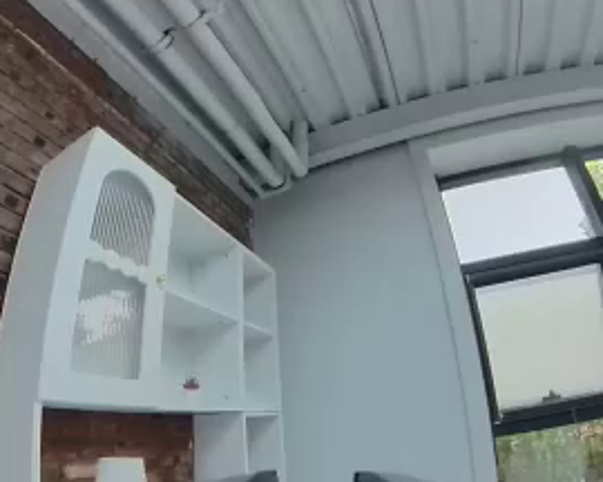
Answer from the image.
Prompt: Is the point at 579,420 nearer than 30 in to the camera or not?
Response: No

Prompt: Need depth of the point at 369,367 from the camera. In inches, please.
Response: 59.8

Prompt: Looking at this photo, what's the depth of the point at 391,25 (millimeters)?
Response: 1635

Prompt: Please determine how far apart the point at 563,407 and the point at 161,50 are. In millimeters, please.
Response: 2455

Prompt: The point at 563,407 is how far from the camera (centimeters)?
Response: 130.0

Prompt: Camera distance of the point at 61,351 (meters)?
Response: 0.554

